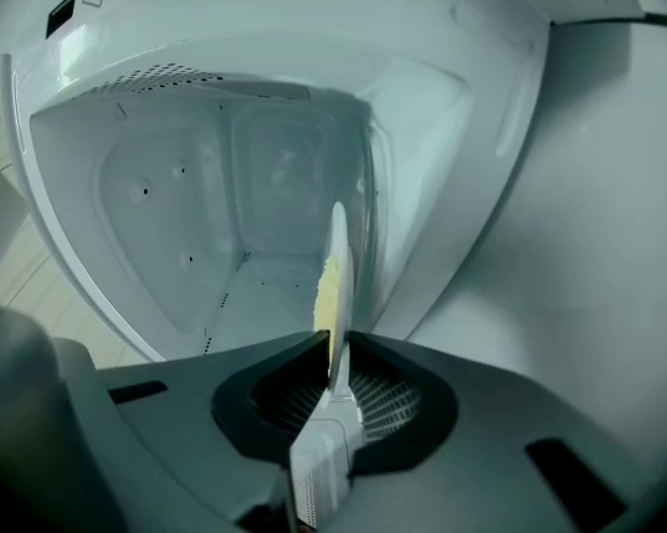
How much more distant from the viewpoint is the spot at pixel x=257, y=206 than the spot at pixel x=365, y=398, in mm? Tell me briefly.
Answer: About 215 mm.
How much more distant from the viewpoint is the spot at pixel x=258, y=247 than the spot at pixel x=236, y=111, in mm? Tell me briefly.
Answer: About 169 mm.
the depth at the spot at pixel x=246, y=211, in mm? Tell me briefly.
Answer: It's roughly 310 mm from the lens.
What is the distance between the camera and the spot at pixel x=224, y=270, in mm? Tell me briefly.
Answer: About 299 mm.
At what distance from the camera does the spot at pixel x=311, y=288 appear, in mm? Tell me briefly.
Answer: About 345 mm.
